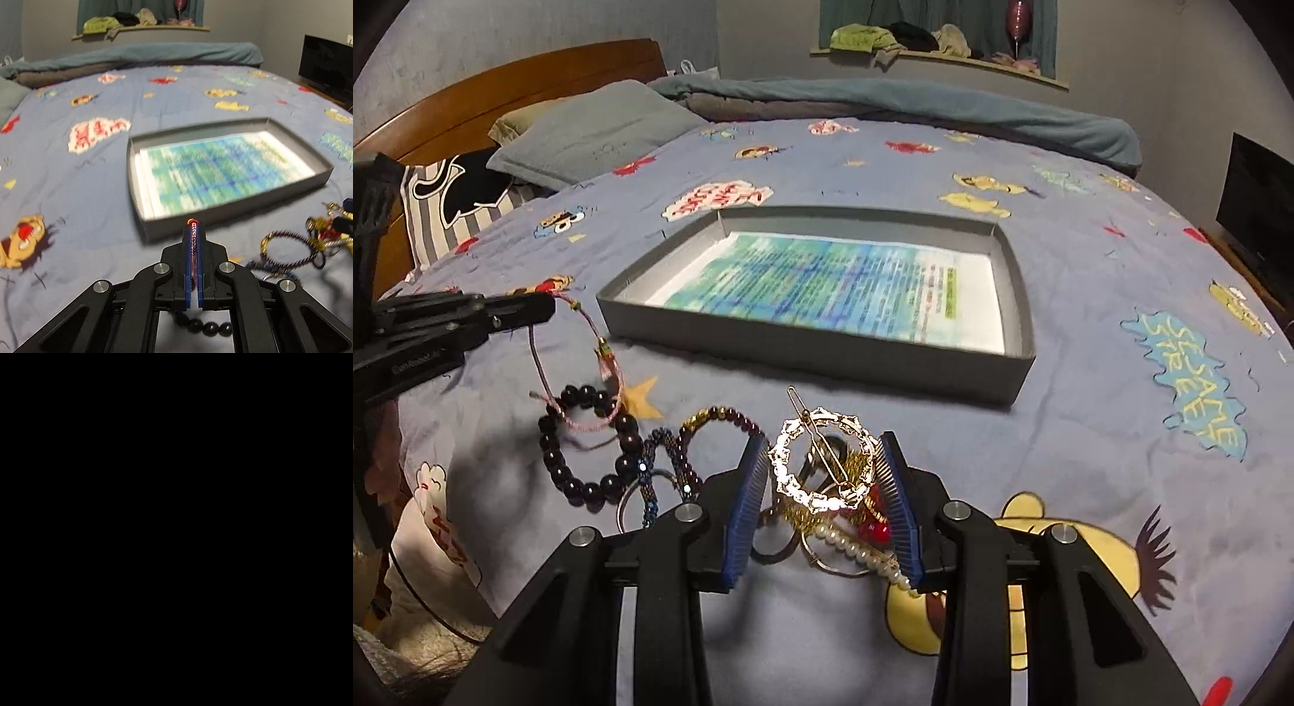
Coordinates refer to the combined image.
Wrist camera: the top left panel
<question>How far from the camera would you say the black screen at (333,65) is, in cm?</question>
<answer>I'd estimate 97.5 cm.</answer>
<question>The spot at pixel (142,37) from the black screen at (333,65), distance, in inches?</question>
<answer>Close to 77.0 in.</answer>
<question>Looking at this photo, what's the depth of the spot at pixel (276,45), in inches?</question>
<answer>Looks like 64.7 in.</answer>
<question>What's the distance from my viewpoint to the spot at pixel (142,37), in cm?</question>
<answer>Close to 178.6 cm.</answer>
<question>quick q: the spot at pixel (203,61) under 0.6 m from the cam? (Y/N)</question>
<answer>N.</answer>
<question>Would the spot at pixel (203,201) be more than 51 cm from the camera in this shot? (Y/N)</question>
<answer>N.</answer>
